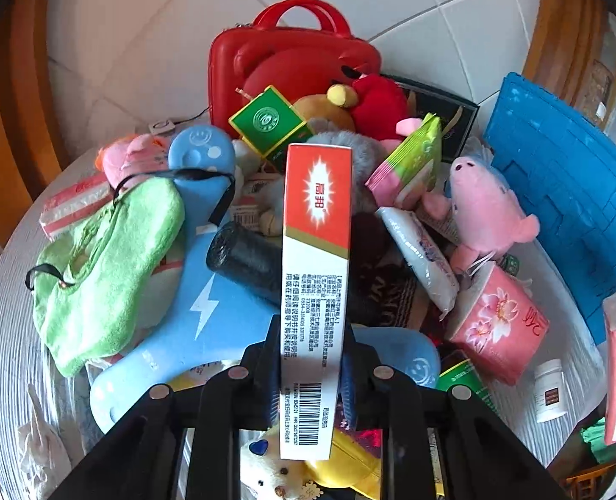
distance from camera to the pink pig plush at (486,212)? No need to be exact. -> ~0.20 metres
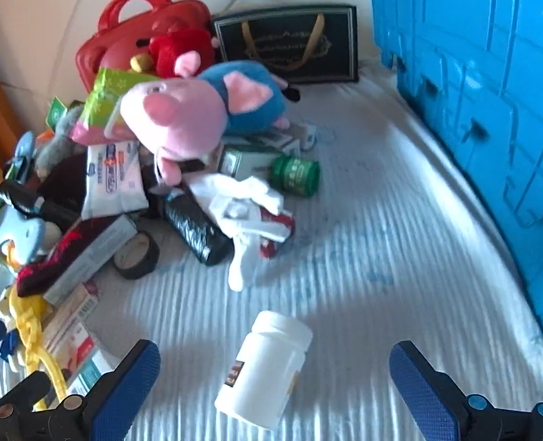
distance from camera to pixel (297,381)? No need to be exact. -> ~0.19 metres
